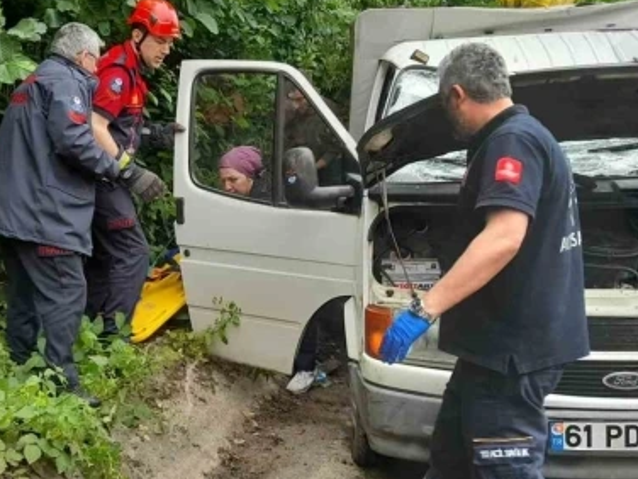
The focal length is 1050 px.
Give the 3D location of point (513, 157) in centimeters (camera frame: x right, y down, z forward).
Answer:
(57, -24, 318)

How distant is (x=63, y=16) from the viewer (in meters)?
5.34

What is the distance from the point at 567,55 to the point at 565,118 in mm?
1243

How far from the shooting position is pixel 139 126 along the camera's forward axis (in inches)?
205

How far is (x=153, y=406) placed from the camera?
480 cm

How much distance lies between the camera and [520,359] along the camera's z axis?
10.7 ft

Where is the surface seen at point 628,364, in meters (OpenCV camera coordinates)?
(1.11, 0.45, 3.90)

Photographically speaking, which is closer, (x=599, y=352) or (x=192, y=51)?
(x=599, y=352)

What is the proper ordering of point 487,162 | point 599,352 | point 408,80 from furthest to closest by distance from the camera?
point 408,80 > point 599,352 > point 487,162

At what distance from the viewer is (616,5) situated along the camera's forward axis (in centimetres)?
704

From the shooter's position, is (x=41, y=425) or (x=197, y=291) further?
(x=197, y=291)

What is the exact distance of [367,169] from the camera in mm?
4305

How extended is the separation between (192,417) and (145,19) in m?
1.90

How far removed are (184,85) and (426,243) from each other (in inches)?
58.0

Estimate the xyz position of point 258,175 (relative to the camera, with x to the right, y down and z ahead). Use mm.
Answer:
(-290, -306, 5064)

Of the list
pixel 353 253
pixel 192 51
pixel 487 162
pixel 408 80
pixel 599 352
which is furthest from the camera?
pixel 192 51

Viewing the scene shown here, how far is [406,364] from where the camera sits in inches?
158

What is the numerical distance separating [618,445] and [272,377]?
2.37 meters

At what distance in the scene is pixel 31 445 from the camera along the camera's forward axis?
3.63 meters

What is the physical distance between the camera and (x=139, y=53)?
5.00 meters

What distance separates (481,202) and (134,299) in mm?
2468

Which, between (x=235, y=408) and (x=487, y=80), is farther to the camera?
(x=235, y=408)

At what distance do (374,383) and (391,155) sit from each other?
3.00ft
